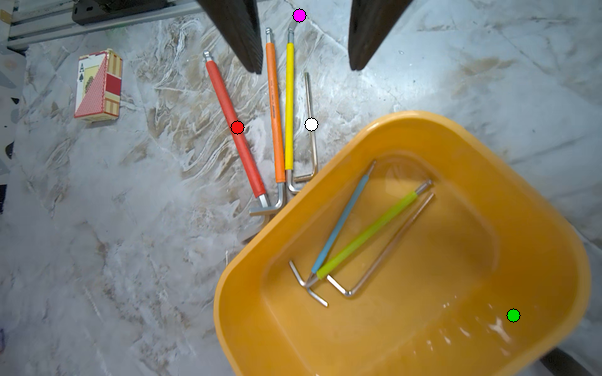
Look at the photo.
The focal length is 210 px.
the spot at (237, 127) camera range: 25.5 cm
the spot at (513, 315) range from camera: 14.7 cm
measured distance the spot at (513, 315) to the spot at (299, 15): 33.5 cm
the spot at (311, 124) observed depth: 23.9 cm
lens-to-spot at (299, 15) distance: 25.6 cm
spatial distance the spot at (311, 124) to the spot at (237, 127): 9.0 cm
